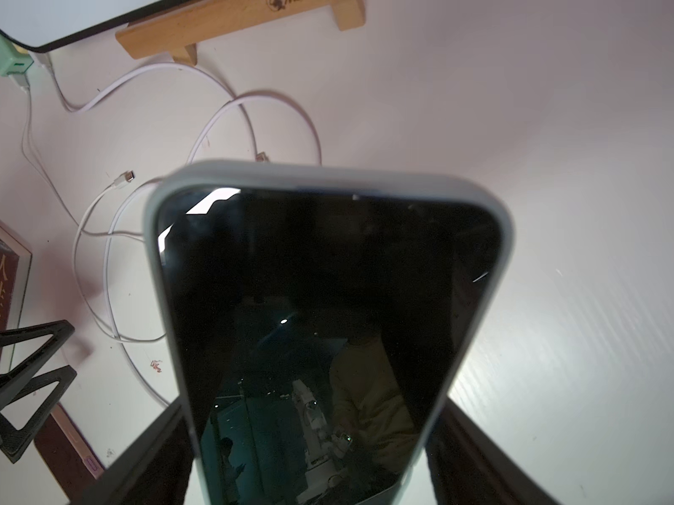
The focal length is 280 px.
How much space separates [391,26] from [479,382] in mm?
247

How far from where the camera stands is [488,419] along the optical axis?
8.42 inches

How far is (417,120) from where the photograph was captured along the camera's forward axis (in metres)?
0.210

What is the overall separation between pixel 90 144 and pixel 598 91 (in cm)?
45.2

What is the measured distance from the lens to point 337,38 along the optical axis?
0.220 meters

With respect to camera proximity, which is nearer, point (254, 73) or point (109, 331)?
point (254, 73)

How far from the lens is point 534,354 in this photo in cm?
20.4

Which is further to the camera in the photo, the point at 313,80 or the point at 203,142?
the point at 203,142

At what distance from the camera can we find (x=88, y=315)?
314mm

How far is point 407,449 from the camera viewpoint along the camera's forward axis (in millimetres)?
94

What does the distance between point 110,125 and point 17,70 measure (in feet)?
0.537

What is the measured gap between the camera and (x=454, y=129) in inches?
8.08

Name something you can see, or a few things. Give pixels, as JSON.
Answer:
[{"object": "dark-screened phone", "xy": [327, 284]}]

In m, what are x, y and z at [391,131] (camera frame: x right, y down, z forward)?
(0.039, -0.084, 0.215)

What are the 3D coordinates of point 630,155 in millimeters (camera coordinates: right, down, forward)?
(170, -53, 185)

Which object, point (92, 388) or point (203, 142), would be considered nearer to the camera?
point (203, 142)

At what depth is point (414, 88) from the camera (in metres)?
0.209

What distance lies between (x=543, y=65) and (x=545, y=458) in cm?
23.8
